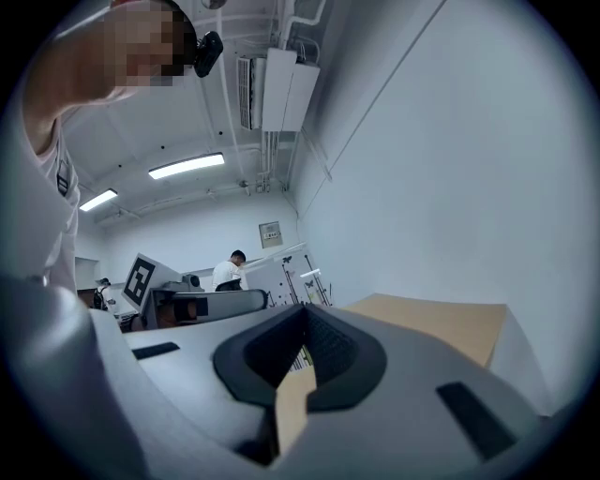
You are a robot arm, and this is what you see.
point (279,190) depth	318.6 cm.
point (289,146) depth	212.9 cm.
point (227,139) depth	184.2 cm.
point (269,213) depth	306.0 cm.
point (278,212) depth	310.9 cm.
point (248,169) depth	250.6 cm.
